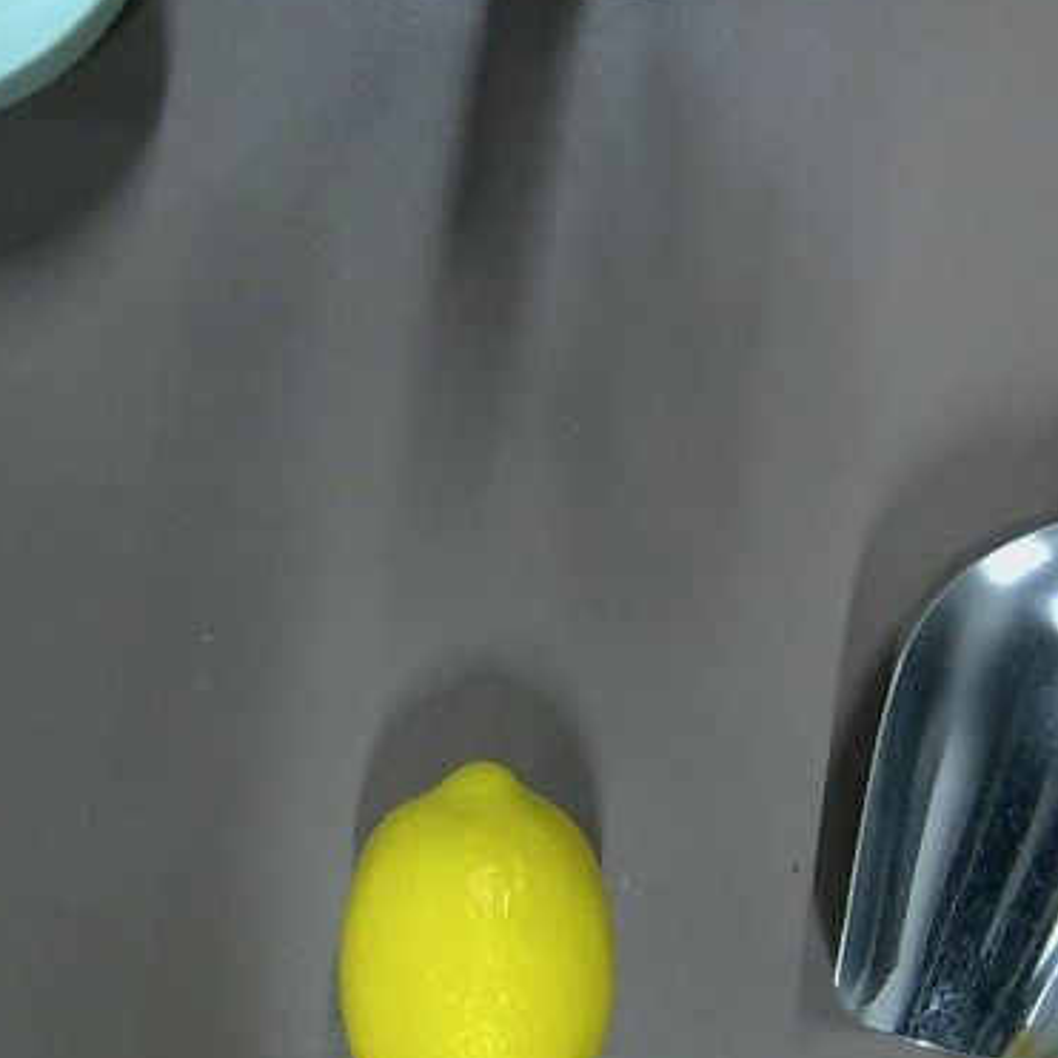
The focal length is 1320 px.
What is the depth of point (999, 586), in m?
0.319
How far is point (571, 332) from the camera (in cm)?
35.1
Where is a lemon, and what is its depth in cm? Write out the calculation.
Position in the image: (474, 939)
Endpoints: (340, 968), (611, 968)
Size in pixels = 611 - 340 = 271 px
Physical size ≈ 6.1 cm
Depth = focal length · physical size / size in pixels = 1320 · 6.1 / 271 = 29.7 cm
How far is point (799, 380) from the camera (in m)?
0.355
